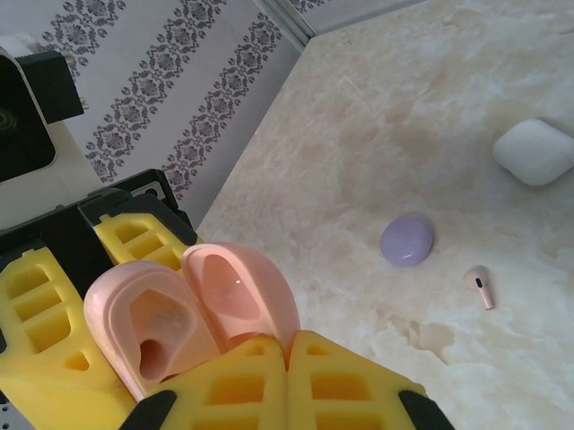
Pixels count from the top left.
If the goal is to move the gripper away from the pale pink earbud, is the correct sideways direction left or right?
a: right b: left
b

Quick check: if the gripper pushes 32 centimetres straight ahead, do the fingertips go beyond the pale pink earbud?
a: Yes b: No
a

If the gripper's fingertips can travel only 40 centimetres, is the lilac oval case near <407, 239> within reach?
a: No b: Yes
b

